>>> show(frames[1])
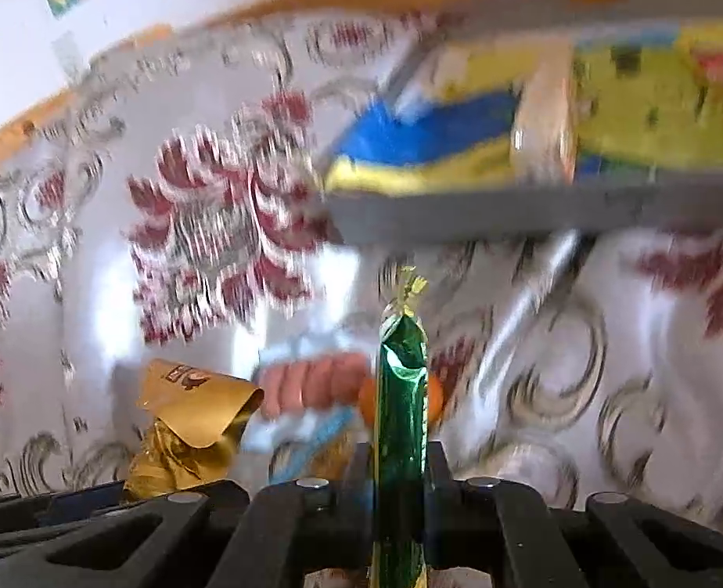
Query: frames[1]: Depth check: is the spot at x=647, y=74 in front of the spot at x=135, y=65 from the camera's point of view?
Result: Yes.
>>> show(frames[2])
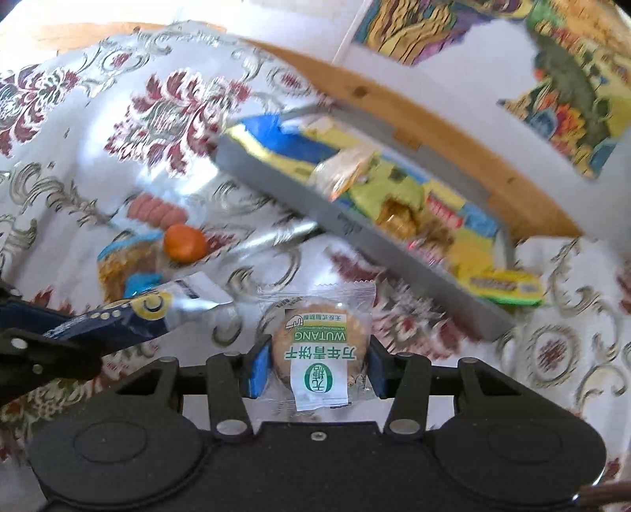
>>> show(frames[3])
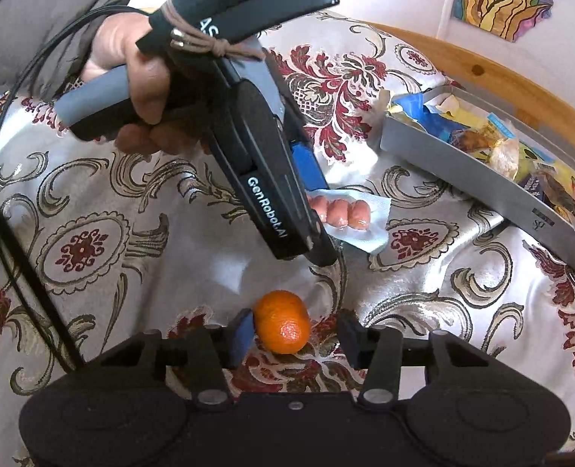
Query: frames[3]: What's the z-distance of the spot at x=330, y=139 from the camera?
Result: Looks like 10.4 in.
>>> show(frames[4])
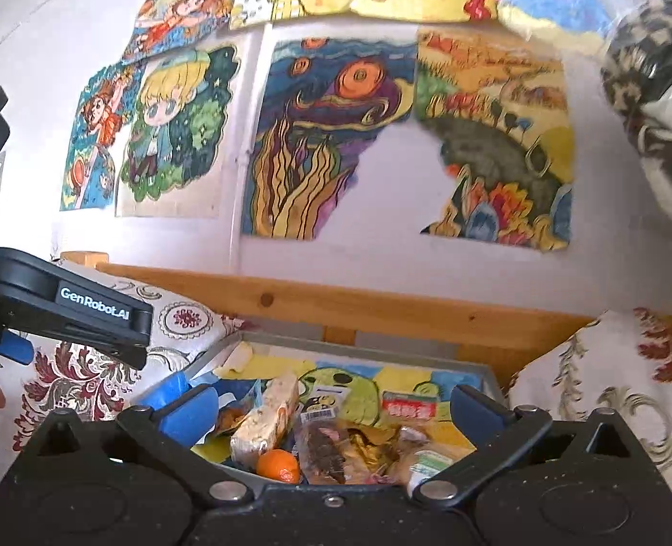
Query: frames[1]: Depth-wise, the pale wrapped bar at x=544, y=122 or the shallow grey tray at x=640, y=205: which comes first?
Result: The shallow grey tray is closer to the camera.
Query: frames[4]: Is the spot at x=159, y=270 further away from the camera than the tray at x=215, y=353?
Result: Yes.
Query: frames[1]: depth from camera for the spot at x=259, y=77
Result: Its depth is about 16.6 in.
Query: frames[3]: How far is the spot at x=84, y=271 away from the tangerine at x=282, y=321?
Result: Close to 5.6 in.
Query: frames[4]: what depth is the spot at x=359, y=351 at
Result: Maybe 18.7 in.
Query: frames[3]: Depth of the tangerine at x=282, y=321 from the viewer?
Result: Maybe 5.6 in.
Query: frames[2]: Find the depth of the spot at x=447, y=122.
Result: 15.5 in.
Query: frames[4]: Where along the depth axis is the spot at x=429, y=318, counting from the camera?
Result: It's roughly 18.2 in from the lens.
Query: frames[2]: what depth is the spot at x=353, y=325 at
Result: 5.2 in from the camera.
